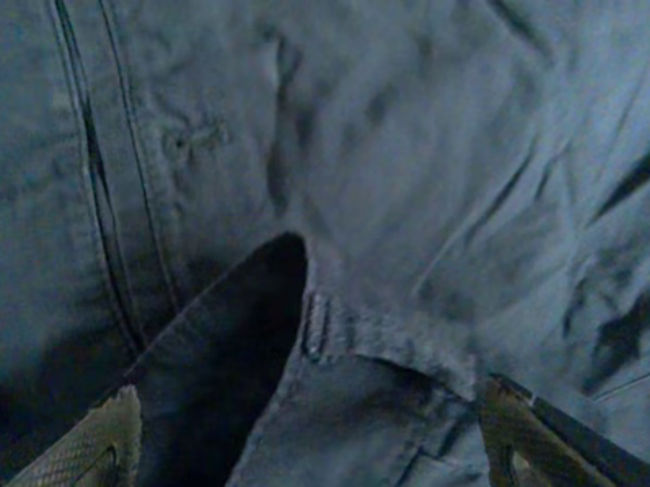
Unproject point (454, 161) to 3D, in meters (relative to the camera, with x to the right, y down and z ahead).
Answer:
(0.050, -0.031, 0.170)

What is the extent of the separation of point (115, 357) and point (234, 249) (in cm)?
5.1

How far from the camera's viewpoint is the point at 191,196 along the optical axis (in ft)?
0.478

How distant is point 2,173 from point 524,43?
198 mm

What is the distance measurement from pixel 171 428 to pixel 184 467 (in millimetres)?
13

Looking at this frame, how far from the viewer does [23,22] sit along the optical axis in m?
0.136

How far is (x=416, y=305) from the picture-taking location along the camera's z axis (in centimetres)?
16.3

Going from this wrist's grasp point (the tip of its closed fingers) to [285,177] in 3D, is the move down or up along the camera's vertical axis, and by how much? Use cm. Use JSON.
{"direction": "up", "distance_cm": 5.7}

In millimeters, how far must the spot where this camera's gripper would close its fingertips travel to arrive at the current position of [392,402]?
56

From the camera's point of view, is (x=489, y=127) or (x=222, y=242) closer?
(x=222, y=242)

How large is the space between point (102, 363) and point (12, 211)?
0.054 meters

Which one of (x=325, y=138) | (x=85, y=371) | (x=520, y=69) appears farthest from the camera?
(x=520, y=69)

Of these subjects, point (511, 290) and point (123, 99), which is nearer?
point (123, 99)

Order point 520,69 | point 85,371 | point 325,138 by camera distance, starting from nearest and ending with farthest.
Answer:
point 85,371, point 325,138, point 520,69

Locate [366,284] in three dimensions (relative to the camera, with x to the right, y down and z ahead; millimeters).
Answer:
(15, 15, 157)

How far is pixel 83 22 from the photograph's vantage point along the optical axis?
0.461ft

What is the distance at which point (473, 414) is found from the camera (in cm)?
15.0

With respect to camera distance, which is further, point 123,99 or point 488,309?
point 488,309

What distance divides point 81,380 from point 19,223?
52 mm

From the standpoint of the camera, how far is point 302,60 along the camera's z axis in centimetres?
15.8

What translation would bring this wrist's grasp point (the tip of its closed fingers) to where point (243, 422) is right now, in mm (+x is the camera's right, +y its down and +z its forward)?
(-21, 20, 35)

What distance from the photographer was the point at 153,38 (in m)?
0.146

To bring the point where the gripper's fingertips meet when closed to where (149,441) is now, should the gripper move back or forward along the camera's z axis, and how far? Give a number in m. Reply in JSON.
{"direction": "forward", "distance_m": 0.026}

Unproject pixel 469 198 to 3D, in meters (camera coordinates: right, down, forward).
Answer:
(0.056, -0.017, 0.171)

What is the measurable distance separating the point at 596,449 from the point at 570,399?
0.132 meters

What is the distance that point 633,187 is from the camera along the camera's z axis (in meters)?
0.190

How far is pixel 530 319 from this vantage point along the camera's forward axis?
0.174 metres
